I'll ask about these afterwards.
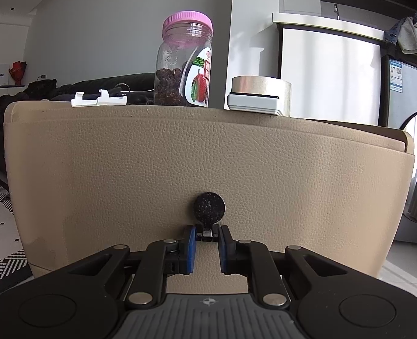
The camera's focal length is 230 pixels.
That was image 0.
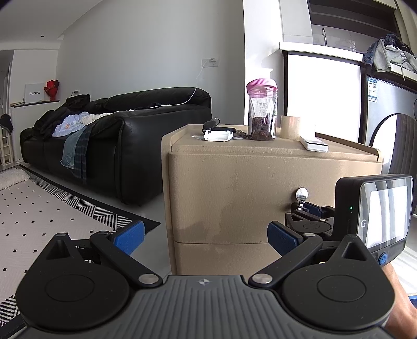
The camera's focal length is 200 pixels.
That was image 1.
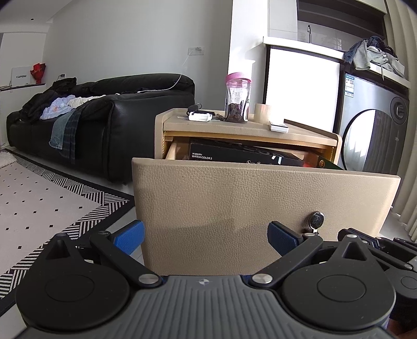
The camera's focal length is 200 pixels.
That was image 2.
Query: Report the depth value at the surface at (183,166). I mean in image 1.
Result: 27.9cm
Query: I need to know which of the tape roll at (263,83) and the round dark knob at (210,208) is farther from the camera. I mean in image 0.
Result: the tape roll
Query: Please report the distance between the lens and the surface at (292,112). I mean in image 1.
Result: 97.1cm
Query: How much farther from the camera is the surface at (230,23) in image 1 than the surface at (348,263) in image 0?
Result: 123.7cm
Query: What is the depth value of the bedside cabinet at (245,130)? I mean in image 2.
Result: 37.3cm
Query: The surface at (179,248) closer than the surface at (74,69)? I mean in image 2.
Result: yes
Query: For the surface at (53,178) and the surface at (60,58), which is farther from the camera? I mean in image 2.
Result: the surface at (60,58)
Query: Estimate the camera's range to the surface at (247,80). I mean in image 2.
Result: 41.6cm
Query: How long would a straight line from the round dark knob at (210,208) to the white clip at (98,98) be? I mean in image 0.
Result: 15.4cm
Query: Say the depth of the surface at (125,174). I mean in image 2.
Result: 97.5cm
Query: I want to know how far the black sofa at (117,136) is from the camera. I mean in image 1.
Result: 83.4cm
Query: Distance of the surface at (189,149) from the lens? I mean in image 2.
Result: 39.1cm
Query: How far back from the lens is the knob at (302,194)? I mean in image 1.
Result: 27.8cm
